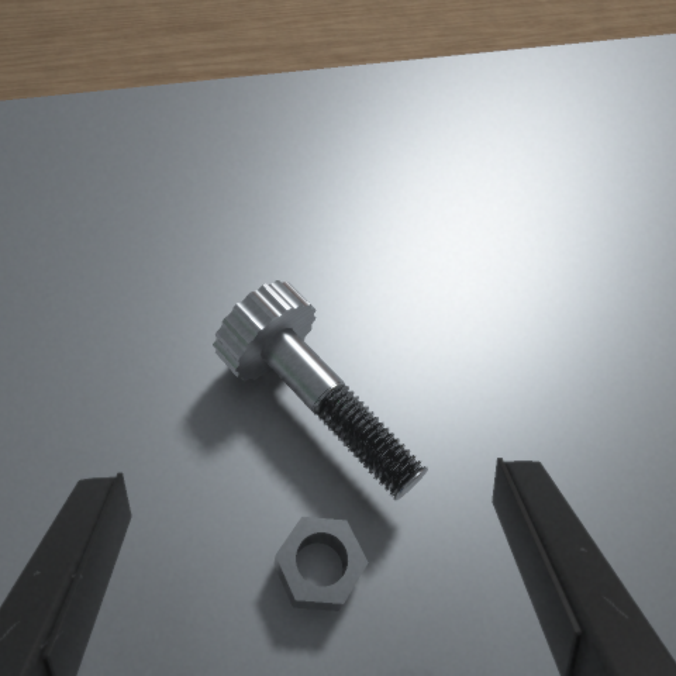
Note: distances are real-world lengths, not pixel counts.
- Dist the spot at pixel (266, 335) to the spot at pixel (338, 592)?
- 5.5 cm
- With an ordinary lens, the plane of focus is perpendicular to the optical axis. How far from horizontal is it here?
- 33 degrees
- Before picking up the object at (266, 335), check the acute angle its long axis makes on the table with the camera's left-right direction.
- 48 degrees
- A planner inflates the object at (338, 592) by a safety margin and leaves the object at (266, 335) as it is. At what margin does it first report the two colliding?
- 0.9 cm
